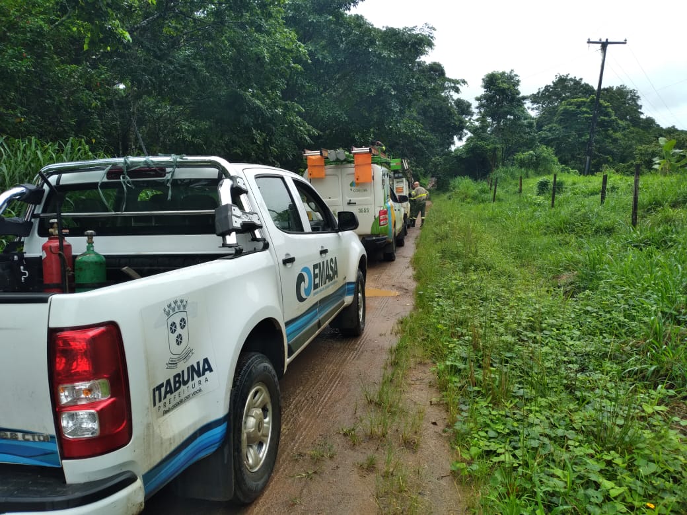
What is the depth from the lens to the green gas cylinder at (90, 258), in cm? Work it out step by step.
Edge pixels: (89, 230), (89, 290)
Actual size across the line of sight ≈ 34.1 cm
Size in the image = 290 - 230 = 60 px
Focal length ≈ 460 px
Depth = focal length * actual size / size in the image = 460 * 34.1 / 60 = 261.4 cm
